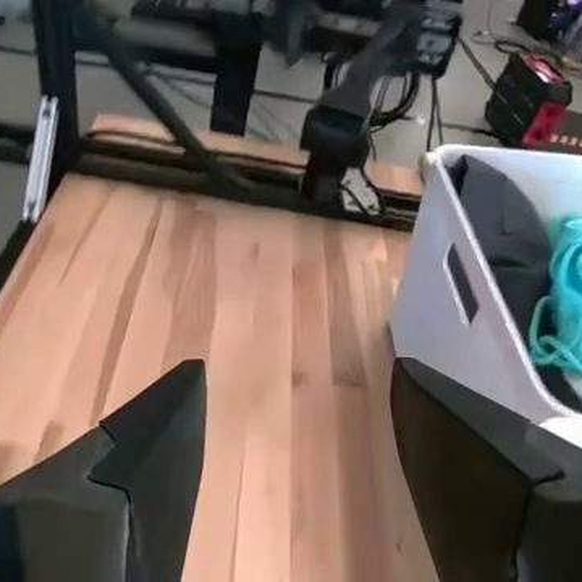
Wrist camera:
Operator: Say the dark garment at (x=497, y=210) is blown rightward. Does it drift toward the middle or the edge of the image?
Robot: The edge.
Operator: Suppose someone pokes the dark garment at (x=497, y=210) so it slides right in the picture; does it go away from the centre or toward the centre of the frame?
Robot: Away from the centre.
